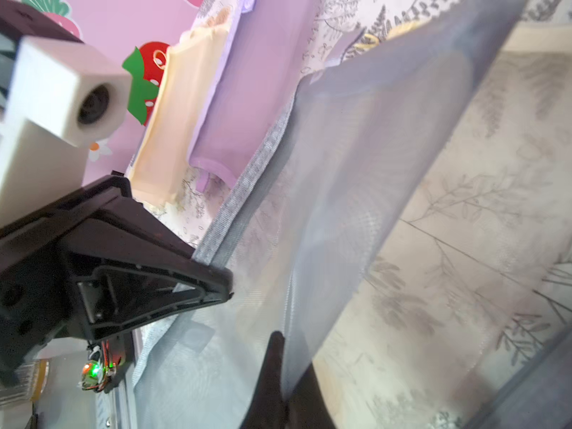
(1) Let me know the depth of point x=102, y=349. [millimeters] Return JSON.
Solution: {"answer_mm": 323}
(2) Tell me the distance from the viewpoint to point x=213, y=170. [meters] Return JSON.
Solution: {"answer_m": 0.239}
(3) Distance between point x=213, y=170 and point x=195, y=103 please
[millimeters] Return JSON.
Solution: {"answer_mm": 110}
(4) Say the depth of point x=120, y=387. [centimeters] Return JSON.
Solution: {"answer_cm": 30.6}
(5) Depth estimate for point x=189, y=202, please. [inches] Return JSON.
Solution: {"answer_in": 11.4}
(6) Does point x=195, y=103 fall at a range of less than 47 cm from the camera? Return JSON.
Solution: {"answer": true}
